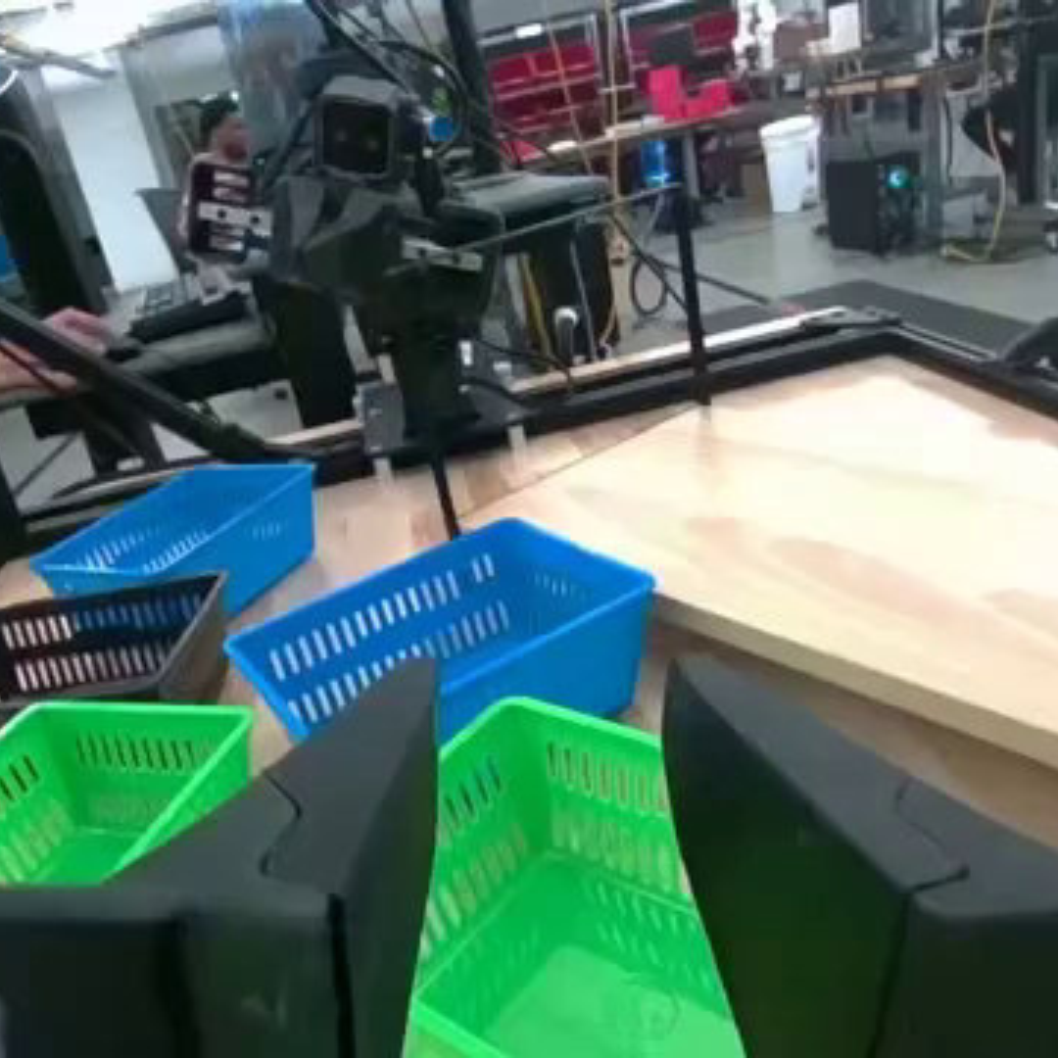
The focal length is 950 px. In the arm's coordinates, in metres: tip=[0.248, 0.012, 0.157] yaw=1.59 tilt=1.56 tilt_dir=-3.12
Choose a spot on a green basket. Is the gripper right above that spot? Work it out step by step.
Green basket: pixel (574, 853)
Spot straight below the gripper: below the image
Offset right in the image ≈ -0.009 m
Offset up in the image ≈ 0.156 m
Image right, in the arm's axes = (cos(yaw), sin(yaw)) = (cos(1.59), sin(1.59)) = (-0.019, 1.000)
Image up, in the arm's axes = (-sin(yaw), cos(yaw)) = (-1.000, -0.019)
Move = offset right · image right + offset up · image up = -0.009 · (-0.019, 1.000) + 0.156 · (-1.000, -0.019) = (-0.156, -0.012) m
New position = tip + move = (0.248, 0.012) + (-0.156, -0.012) = (0.092, 0.000) m
Distance to move = √((-0.156)² + (-0.012)²) = 0.156 m
Lined up (within 0.02 m)? 0.156 ≥ 0.02, so no
